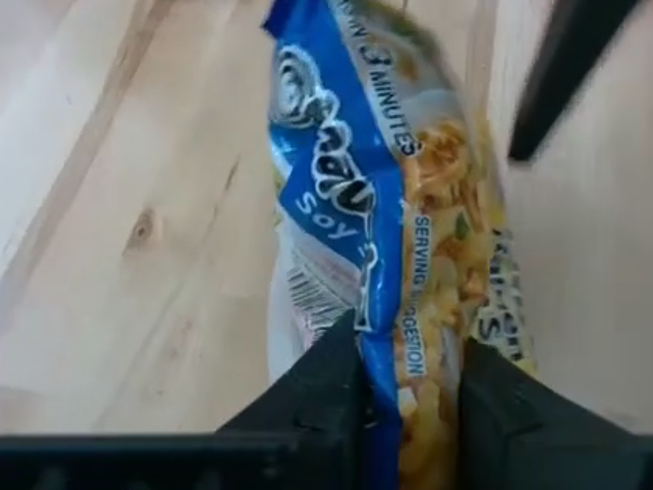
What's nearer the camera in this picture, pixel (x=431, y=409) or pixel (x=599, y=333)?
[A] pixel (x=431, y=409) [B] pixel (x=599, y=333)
A

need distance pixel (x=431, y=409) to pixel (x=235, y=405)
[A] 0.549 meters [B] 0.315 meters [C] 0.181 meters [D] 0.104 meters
D

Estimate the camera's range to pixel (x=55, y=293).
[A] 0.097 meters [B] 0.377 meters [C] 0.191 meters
C

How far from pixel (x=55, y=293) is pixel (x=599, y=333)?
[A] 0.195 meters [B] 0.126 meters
A

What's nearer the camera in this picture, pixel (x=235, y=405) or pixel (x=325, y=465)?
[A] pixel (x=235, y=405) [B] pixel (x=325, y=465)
B

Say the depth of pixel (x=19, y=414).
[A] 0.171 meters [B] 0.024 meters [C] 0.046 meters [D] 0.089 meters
A

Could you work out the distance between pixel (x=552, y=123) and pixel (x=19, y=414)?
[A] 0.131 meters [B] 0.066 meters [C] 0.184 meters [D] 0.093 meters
C

